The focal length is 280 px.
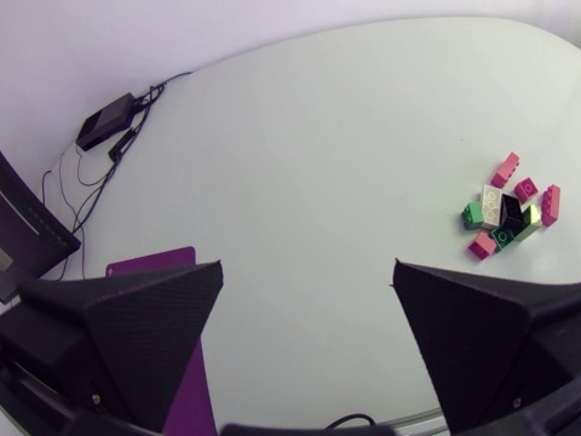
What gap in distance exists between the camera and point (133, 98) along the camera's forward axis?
71.2 cm

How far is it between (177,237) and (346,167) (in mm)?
330

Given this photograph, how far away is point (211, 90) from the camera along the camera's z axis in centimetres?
64.4

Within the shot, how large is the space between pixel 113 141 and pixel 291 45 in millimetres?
600

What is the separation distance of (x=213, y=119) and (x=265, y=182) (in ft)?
0.78

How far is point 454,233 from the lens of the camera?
35.3cm

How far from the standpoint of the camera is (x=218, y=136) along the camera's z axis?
0.56 meters

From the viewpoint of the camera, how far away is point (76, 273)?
52.8 centimetres

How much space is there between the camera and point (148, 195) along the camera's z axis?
550 millimetres

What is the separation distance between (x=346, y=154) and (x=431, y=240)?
202 mm

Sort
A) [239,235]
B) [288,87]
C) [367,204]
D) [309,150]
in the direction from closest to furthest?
[367,204] < [239,235] < [309,150] < [288,87]

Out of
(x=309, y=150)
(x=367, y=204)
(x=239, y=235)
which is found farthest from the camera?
(x=309, y=150)

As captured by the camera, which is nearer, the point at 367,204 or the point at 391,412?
the point at 391,412

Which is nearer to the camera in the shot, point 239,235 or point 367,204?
point 367,204

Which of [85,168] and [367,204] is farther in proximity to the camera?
[85,168]

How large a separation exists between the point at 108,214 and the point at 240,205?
1.225ft

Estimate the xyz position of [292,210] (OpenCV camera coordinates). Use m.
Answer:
(0.003, -0.012, 0.441)

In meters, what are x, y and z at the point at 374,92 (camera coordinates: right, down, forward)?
(0.169, -0.252, 0.496)

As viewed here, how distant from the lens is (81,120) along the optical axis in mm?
785

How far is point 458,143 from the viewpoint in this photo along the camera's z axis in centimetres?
40.5

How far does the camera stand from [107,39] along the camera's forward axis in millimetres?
542

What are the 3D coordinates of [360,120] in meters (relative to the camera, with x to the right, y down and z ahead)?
(0.129, -0.180, 0.476)

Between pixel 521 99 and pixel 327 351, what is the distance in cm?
62.4
